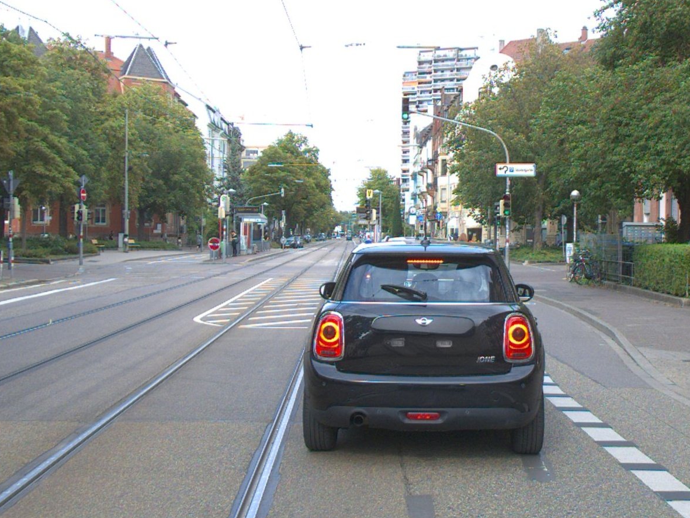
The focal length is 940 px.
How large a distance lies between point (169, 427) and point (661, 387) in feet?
16.9

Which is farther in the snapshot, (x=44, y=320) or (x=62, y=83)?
(x=62, y=83)

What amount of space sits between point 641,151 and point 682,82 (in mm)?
1861

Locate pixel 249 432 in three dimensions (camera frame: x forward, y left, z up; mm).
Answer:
(7589, 751, -1308)

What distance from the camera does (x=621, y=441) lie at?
7102 millimetres

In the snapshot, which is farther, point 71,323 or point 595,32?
point 595,32

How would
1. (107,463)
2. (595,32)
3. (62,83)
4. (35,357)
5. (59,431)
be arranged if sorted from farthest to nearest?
(62,83) > (595,32) > (35,357) > (59,431) > (107,463)

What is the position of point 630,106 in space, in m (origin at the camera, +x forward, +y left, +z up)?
(21.02, -6.49, 3.32)

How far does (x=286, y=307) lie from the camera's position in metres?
20.7

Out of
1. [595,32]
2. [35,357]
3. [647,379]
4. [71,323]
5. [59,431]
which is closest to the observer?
[59,431]

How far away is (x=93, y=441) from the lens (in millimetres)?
7512

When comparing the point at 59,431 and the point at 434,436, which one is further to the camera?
the point at 59,431

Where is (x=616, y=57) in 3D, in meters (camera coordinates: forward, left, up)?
(24.13, -7.10, 5.02)

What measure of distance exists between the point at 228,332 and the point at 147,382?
16.9ft

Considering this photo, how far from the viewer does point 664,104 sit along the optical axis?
2003 centimetres

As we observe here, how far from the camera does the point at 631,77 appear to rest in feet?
69.4

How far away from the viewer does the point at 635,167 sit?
2054 cm

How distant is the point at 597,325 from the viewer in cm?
1647

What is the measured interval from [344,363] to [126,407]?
317 cm

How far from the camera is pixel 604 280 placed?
27.2m

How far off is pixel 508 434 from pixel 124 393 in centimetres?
445

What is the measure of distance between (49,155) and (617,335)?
47.5 m

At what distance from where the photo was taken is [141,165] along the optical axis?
76967 mm
